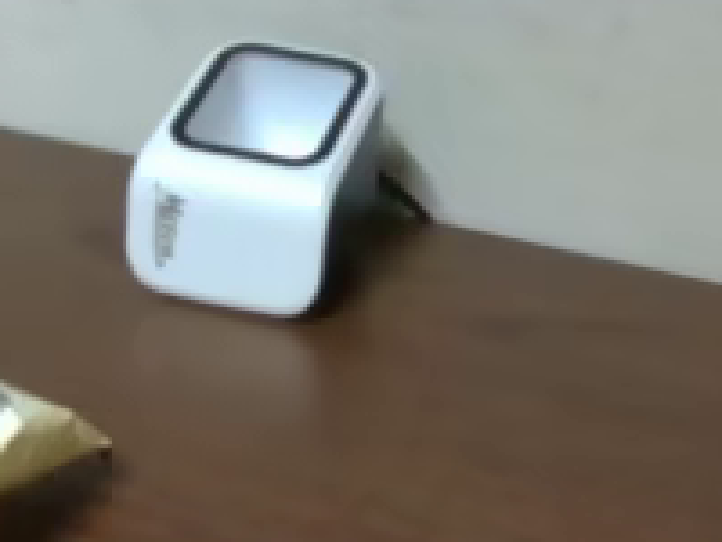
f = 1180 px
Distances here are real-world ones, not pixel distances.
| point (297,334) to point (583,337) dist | 13.1 centimeters |
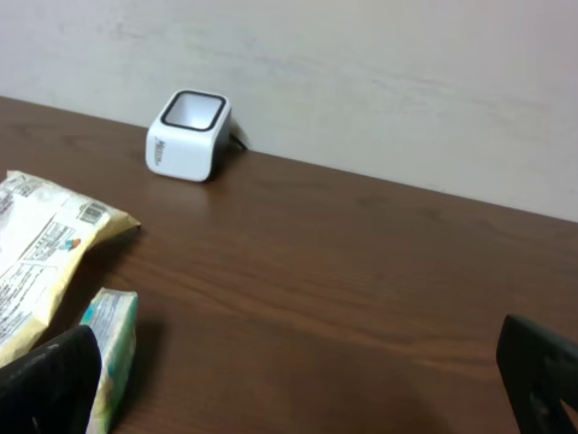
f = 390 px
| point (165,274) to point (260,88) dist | 34.4 centimeters |
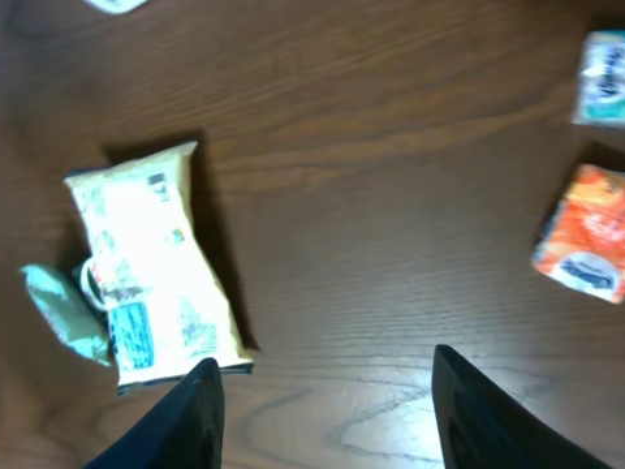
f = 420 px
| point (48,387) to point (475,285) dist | 50.9 centimeters |
